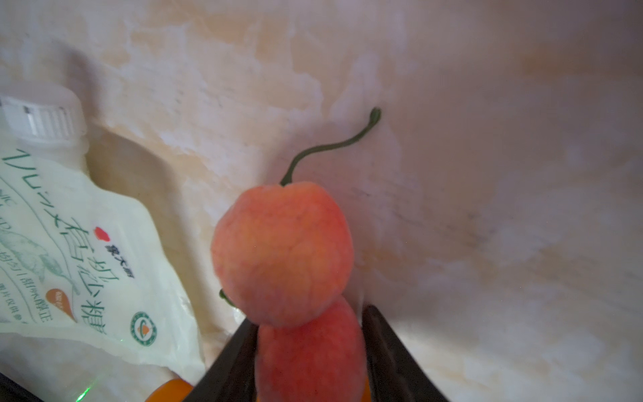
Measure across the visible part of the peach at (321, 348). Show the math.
Actual size ≈ 3.6 cm
Endpoints: (257, 348), (365, 348)
Apparent size = 365 - 257 = 108 px
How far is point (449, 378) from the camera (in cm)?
9.6
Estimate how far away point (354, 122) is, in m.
0.075
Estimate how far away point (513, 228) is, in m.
0.073
